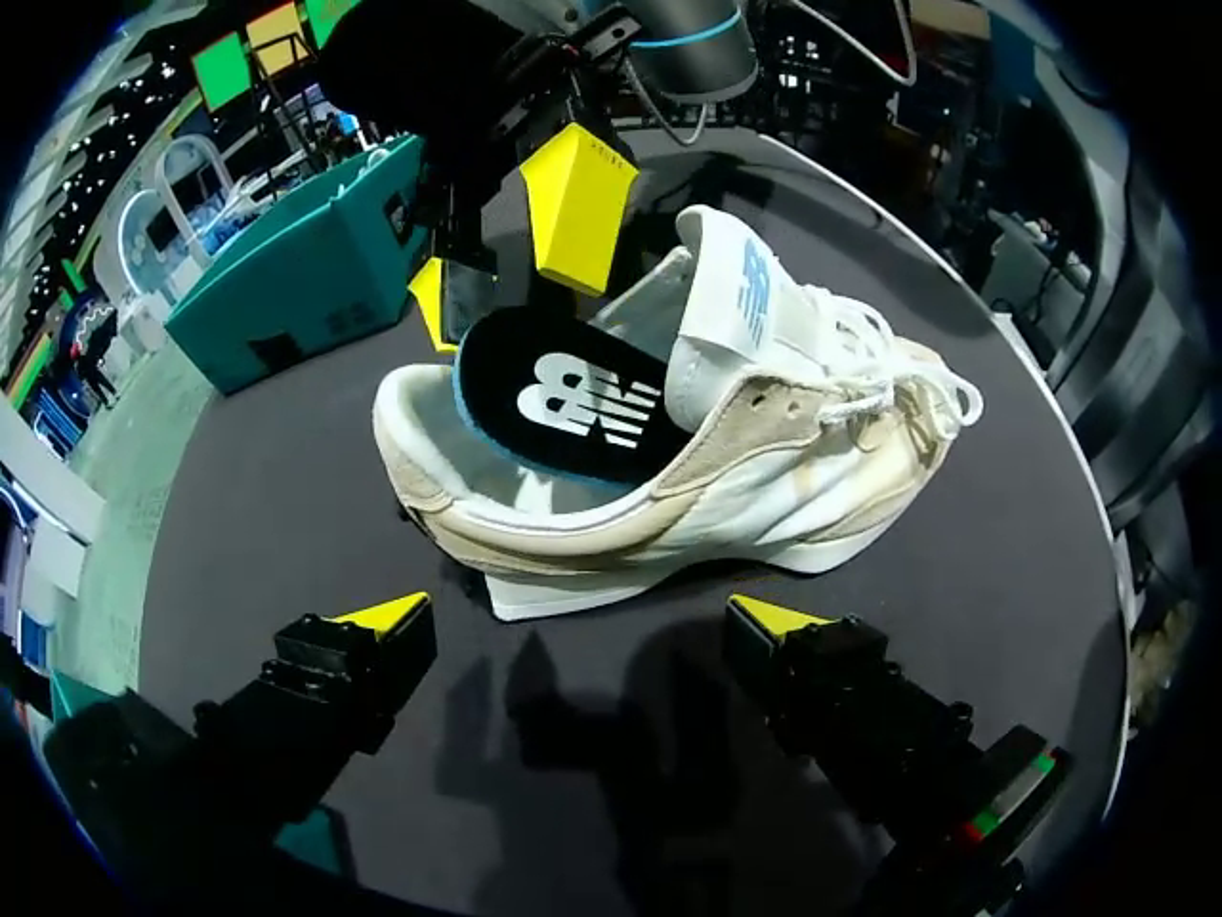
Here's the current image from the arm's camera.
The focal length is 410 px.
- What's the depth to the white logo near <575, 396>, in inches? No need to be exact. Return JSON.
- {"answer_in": 5}
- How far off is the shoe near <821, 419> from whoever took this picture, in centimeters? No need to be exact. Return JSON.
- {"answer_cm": 11}
